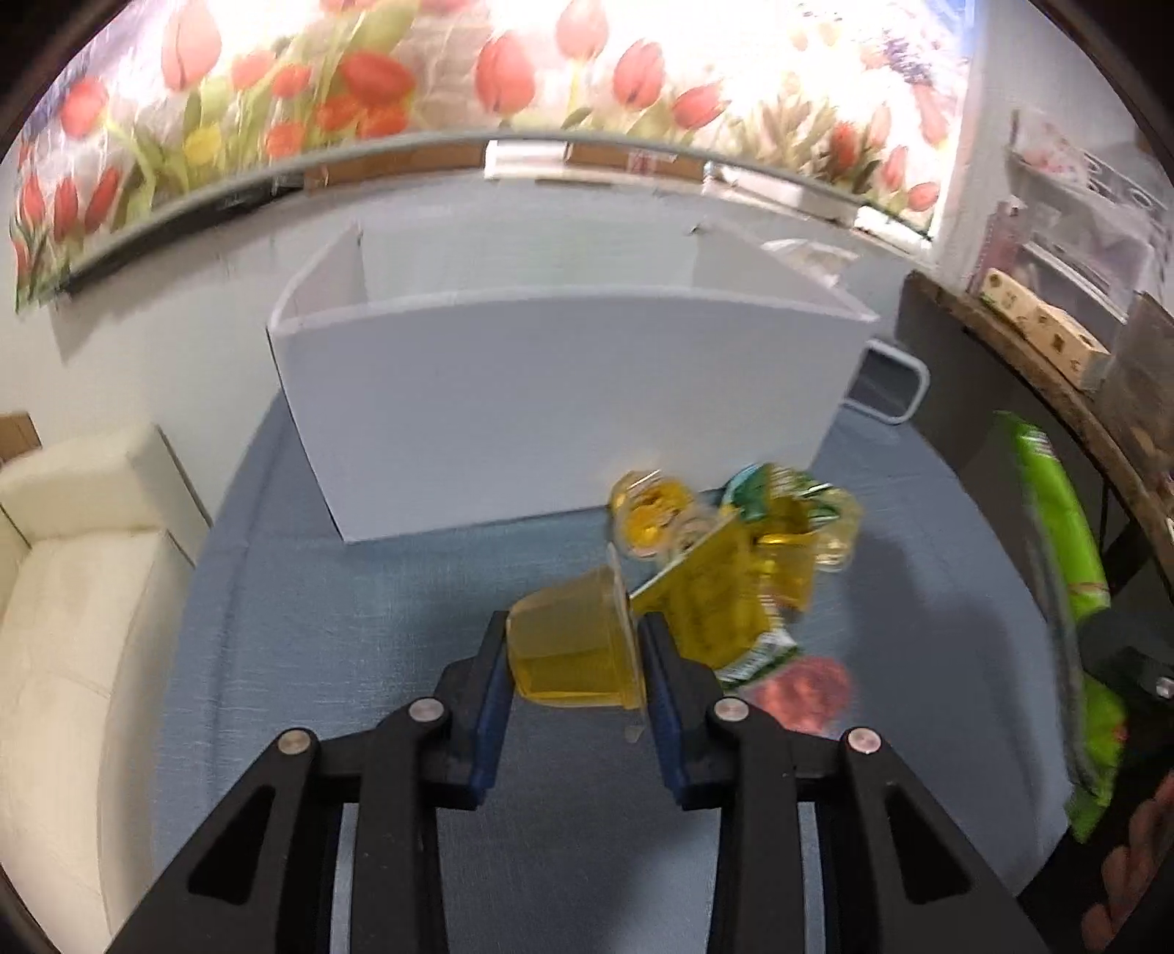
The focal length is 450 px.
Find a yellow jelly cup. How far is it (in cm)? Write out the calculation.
Location: (573, 646)
Opposite edges: (560, 582), (580, 708)
Size in pixels = √((580 − 560)² + (708 − 582)²) = 128 px
Actual size ≈ 3.1 cm
Depth = focal length × actual size ÷ size in pixels = 450 × 3.1 ÷ 128 = 10.9 cm
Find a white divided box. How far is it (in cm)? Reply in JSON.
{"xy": [558, 397], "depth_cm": 18.2}
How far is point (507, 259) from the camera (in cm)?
31.2
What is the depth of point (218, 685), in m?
0.147
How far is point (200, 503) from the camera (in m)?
0.612
